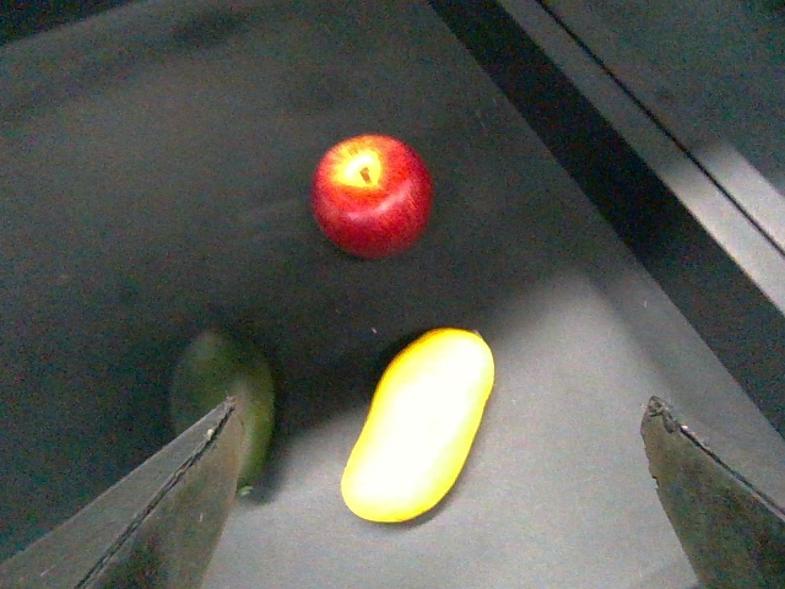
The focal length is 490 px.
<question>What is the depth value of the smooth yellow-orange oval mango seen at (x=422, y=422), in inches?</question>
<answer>Approximately 10 inches.</answer>
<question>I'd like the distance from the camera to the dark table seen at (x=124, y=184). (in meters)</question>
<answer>Approximately 0.39 meters.</answer>
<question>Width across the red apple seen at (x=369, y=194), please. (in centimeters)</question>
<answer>Approximately 8 centimeters.</answer>
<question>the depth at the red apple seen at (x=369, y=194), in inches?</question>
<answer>Approximately 12 inches.</answer>
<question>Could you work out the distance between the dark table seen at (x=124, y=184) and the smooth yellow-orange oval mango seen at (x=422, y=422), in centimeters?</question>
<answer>Approximately 31 centimeters.</answer>
